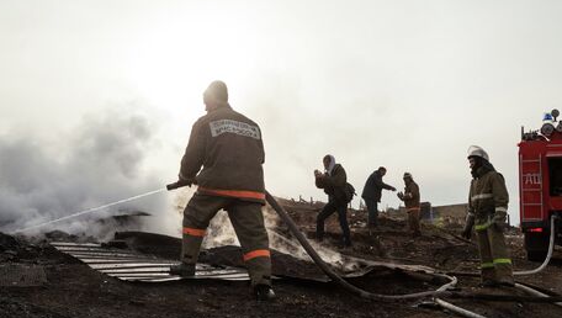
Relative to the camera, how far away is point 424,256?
12.3 meters

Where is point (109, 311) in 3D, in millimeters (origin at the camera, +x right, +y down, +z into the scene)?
(-1222, 1083, 3764)

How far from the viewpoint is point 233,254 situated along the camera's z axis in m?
7.10

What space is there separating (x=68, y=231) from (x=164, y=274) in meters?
3.89

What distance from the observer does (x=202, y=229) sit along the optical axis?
16.1 feet

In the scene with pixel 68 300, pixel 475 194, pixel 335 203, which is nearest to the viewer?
pixel 68 300

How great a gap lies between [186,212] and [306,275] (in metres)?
2.33

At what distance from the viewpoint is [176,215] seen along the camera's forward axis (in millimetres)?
10989

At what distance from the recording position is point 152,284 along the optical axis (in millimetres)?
4730

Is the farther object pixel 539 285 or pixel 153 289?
pixel 539 285

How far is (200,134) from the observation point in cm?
492

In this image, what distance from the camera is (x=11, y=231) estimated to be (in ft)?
27.4

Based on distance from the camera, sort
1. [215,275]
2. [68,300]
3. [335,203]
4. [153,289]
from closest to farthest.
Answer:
1. [68,300]
2. [153,289]
3. [215,275]
4. [335,203]

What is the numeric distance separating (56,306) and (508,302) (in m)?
4.88

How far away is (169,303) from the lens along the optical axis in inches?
168

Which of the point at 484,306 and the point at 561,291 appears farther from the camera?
the point at 561,291

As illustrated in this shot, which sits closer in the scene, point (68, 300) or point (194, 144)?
point (68, 300)

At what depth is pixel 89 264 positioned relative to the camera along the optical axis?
531 centimetres

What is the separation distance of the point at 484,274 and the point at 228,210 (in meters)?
4.08

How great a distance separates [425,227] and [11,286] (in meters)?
14.9

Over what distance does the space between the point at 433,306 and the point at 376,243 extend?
25.0 feet

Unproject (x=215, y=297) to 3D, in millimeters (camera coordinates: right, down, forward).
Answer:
(-583, 1228, 4686)

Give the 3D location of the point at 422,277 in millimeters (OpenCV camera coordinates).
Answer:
(1817, 1533, 6824)
